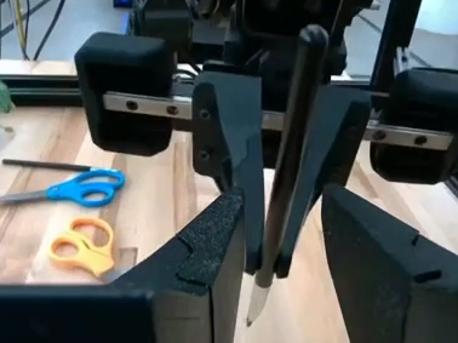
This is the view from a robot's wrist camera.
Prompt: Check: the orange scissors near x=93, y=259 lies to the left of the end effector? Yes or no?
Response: Yes

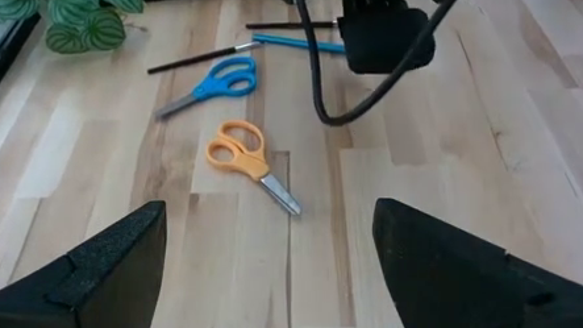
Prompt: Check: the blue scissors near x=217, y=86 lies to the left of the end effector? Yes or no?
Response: Yes

